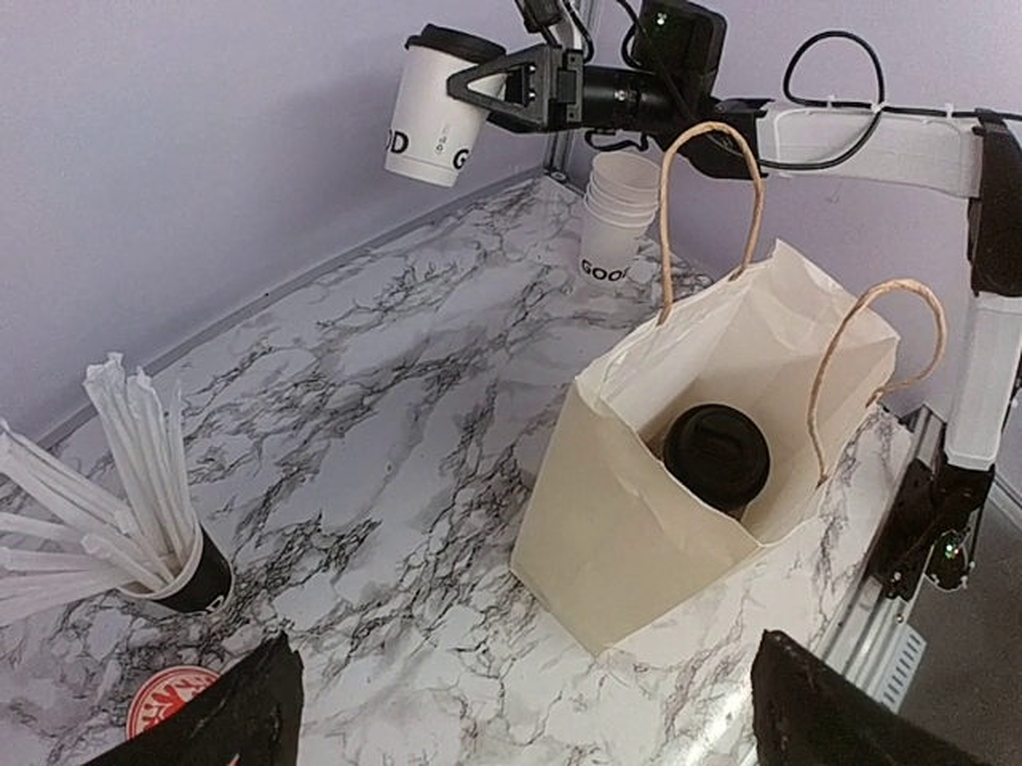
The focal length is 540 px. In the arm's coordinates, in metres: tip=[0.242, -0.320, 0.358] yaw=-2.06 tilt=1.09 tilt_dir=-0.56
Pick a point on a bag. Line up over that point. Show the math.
Bag: pixel (639, 527)
Where the gripper would land: (473, 729)
Error right in the picture ≈ 0.073 m
Error up in the picture ≈ 0.089 m
Picture right, in the arm's axes = (cos(yaw), sin(yaw)) = (cos(-2.06), sin(-2.06)) = (-0.470, -0.883)
Picture up, in the arm's axes = (-sin(yaw), cos(yaw)) = (0.883, -0.470)
Move = error right × picture right + error up × picture up = 0.073 × (-0.470, -0.883) + 0.089 × (0.883, -0.470) = (0.044, -0.106) m
Target = tip + move = (0.242, -0.320) + (0.044, -0.106) = (0.286, -0.426) m
Distance to move = √(0.044² + (-0.106)²) = 0.115 m
Lined up before moving (within 0.02 m)? 0.115 ≥ 0.02, so no
